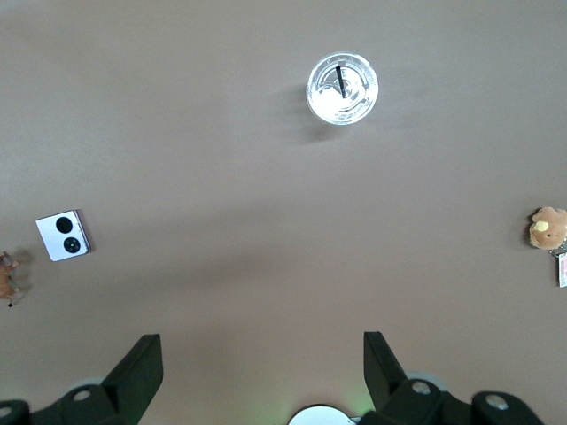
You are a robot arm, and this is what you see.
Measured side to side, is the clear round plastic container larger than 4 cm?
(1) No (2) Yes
(2)
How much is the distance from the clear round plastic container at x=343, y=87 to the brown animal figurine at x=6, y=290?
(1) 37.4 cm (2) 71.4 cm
(2)
